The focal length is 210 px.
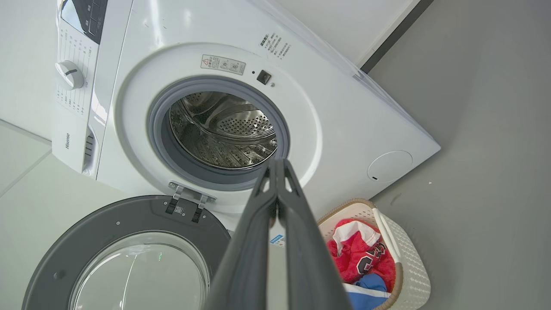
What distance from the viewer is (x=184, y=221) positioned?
57.5 centimetres

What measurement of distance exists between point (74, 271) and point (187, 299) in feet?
0.85

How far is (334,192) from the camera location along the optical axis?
0.60 metres

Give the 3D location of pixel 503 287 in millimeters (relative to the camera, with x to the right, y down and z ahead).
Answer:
(396, 234, 335)

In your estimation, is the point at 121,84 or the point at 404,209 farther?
the point at 404,209

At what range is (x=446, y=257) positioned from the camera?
42.9 centimetres

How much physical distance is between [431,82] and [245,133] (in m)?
0.70

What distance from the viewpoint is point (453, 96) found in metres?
0.57

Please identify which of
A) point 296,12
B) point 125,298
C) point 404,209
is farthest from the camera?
point 296,12

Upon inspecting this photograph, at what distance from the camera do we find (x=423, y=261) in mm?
462

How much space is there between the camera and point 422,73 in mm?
698

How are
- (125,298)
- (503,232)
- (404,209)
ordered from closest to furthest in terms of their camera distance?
(503,232)
(125,298)
(404,209)

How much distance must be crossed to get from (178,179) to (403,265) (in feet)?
1.86

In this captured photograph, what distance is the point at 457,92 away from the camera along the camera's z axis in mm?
563

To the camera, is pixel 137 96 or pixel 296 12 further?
pixel 296 12

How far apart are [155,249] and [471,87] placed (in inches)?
35.76

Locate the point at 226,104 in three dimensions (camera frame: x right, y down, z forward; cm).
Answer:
(-19.0, -19.5, 85.7)

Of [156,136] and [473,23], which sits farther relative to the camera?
[473,23]

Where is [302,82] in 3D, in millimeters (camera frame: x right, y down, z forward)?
(55, -133, 400)

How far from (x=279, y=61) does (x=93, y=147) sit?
497 millimetres

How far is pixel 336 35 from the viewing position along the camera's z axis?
89.4 cm

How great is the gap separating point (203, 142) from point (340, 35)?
0.73 meters

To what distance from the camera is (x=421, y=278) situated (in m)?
0.40
